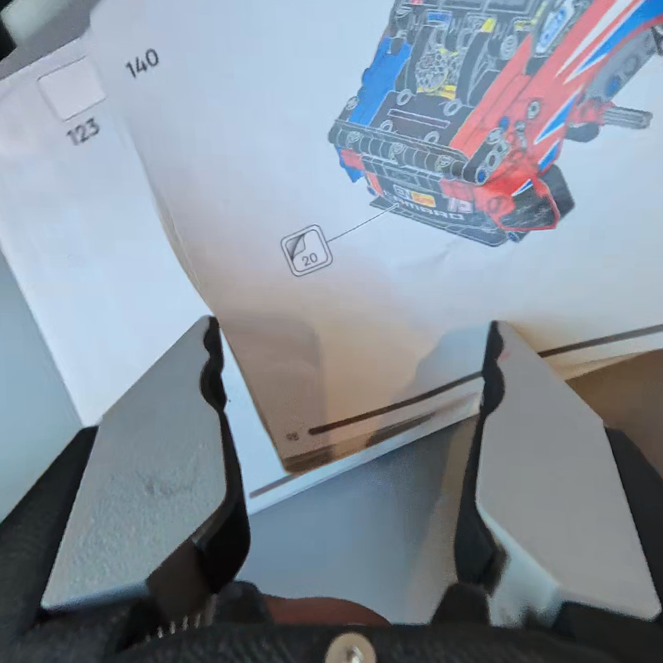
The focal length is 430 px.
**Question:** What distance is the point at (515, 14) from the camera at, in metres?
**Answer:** 0.118 m

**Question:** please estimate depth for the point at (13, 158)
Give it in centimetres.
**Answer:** 19.1 cm

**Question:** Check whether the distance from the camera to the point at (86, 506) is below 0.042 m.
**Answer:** no

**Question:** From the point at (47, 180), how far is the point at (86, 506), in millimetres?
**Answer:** 164 mm

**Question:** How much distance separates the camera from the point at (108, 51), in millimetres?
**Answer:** 183 mm

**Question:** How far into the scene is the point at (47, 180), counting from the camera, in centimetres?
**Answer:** 18.8 cm

